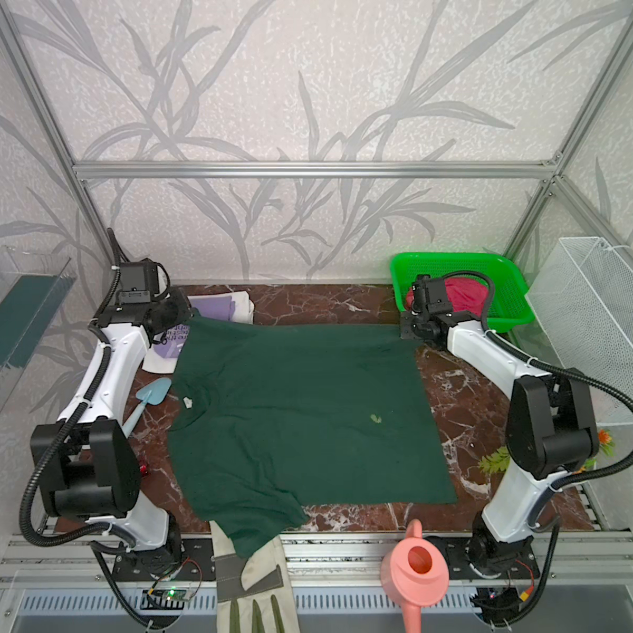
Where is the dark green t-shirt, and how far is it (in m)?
(253, 448), 0.891 m
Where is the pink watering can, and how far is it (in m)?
(415, 571), 0.637 m
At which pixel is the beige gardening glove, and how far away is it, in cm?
(255, 593), 70.9 cm
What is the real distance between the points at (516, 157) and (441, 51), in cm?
34.4
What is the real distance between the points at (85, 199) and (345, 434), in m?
0.890
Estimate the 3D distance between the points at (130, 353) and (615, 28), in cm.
109.4
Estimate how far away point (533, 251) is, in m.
1.109
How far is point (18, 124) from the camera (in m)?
0.809
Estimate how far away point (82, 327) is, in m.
1.053
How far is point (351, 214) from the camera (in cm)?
110.3
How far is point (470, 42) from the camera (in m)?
0.792
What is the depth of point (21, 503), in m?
0.392
